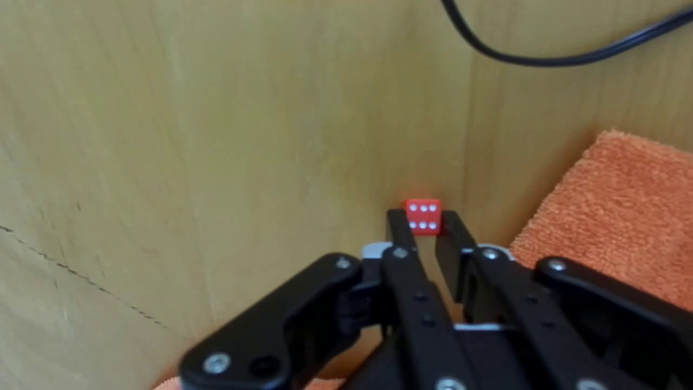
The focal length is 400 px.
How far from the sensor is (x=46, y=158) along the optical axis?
179mm

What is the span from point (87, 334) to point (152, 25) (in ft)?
0.54

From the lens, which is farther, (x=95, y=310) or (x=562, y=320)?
(x=95, y=310)

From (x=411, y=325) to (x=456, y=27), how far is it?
12.0cm

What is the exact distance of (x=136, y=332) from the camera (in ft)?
0.70

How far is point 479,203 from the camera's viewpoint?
0.591ft

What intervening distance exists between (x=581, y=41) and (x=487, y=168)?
6.0 cm

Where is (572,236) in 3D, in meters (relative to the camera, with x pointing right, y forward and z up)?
(0.089, 0.158, -0.016)

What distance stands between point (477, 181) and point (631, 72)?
2.84 inches

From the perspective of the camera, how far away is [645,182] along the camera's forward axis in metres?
0.15

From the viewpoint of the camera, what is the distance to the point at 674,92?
0.16 metres

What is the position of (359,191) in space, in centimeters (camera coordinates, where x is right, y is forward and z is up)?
(0.5, 18.0, 0.2)

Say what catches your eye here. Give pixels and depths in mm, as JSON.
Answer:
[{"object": "orange cloth", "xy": [622, 216], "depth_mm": 153}, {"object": "worktop", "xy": [270, 135], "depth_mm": 172}, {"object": "red dice", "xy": [423, 216], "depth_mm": 171}]

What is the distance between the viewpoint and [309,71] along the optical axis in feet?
0.53

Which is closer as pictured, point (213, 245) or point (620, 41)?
point (620, 41)

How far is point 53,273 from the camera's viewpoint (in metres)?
0.20

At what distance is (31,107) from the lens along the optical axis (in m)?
0.17
